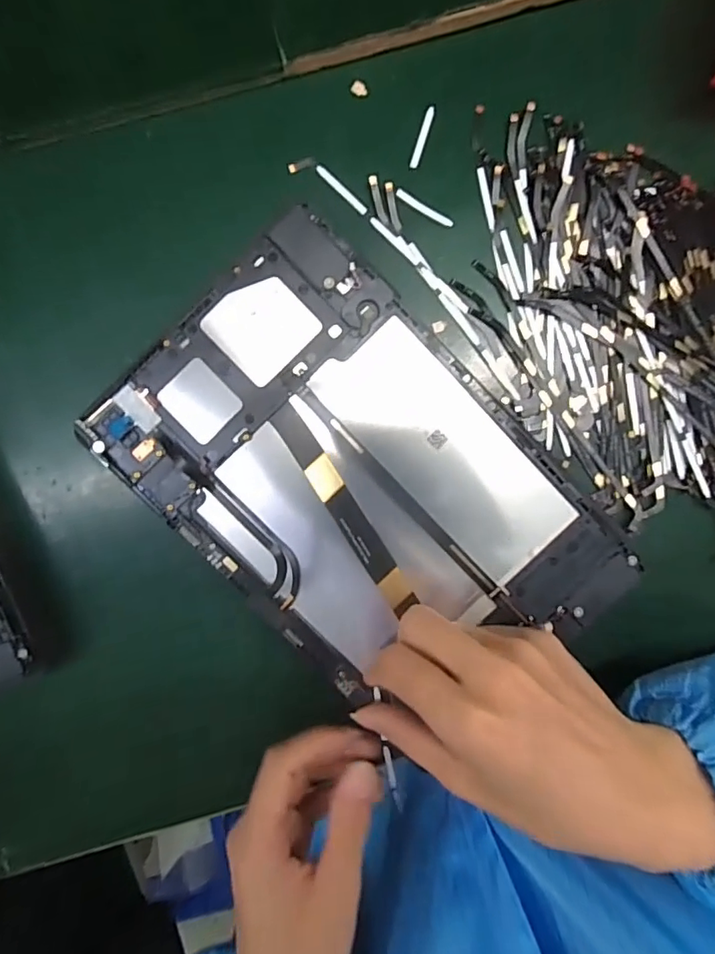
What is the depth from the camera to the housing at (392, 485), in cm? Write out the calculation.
Edges: (219, 282), (571, 637)
Real size across the line of sight ≈ 23.7 cm
Size in pixels = √((571 - 219)² + (637 - 282)²) = 500 px
Focal length ≈ 530 px
Distance = focal length · real size / size in pixels = 530 · 23.7 / 500 = 25.1 cm
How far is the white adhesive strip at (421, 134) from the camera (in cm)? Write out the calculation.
Edges: (433, 105), (412, 170)
Real size across the line of sight ≈ 3.4 cm
Size in pixels = √((433 - 412)² + (170 - 105)²) = 68 px
Distance = focal length · real size / size in pixels = 530 · 3.4 / 68 = 26.5 cm
